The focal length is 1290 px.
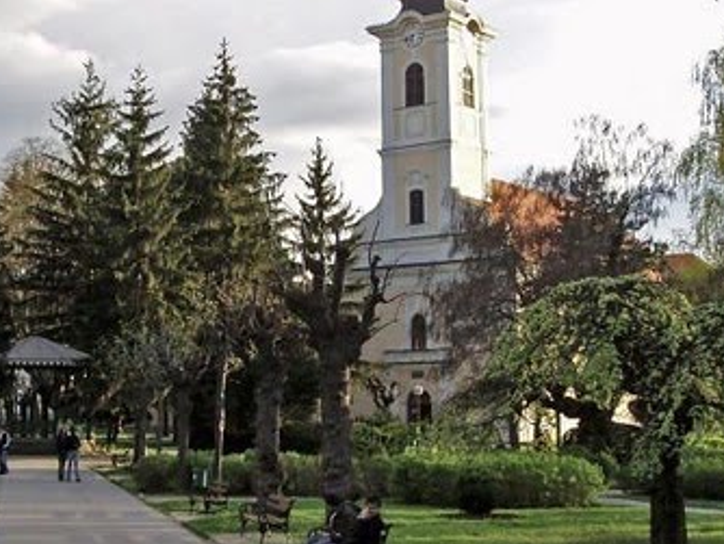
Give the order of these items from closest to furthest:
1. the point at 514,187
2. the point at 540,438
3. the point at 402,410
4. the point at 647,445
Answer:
1. the point at 647,445
2. the point at 540,438
3. the point at 514,187
4. the point at 402,410

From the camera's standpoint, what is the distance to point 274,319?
28.3m

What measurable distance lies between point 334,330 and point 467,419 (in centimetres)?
312

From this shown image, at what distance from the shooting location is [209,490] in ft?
87.0

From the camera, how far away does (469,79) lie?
2738 inches

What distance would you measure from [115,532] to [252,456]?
12.7m

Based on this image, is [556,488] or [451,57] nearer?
[556,488]

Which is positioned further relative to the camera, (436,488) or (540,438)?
(540,438)

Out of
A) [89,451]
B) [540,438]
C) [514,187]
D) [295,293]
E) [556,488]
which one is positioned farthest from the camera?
[89,451]

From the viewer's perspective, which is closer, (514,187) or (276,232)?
(514,187)

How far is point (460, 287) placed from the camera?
147ft

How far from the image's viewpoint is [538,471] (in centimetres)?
2835

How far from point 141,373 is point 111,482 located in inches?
167

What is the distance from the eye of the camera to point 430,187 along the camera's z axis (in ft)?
224

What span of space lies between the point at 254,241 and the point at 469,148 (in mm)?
13187

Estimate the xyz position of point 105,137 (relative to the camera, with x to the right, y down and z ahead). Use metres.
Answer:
(-12.93, -6.79, 64.50)

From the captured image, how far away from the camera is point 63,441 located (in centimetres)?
3617

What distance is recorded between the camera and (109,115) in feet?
213

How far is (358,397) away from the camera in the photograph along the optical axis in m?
70.2

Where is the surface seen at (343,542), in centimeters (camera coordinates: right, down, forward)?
(-21, 314, 1494)

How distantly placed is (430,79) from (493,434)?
157 feet

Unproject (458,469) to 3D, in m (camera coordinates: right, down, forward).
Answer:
(2.08, 4.29, 28.33)

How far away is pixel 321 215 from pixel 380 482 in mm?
36322
